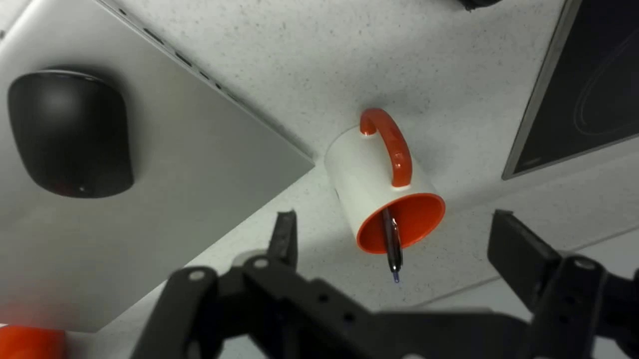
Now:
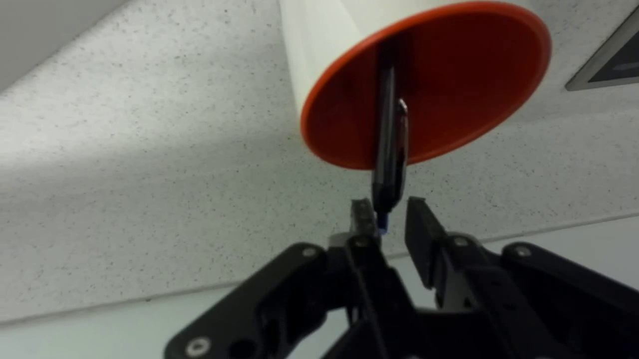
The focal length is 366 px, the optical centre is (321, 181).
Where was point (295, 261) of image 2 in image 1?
on the gripper
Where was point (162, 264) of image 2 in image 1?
hidden
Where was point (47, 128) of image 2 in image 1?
[214, 261]
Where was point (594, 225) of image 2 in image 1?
hidden
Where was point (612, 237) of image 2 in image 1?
hidden
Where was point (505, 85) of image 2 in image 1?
[434, 208]
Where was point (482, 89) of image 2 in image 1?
[428, 210]
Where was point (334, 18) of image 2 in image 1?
[363, 204]
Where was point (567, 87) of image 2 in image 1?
[502, 178]
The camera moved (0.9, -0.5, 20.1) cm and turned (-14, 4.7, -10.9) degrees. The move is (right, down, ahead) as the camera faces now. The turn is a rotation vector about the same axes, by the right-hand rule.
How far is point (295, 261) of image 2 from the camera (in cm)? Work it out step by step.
Match in image 1: it moves with the camera, so can't triangulate
Depth by eye ≈ 11.5 cm
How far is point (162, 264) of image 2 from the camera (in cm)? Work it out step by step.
Match in image 1: hidden, so can't triangulate
Depth by eye ≈ 29.2 cm
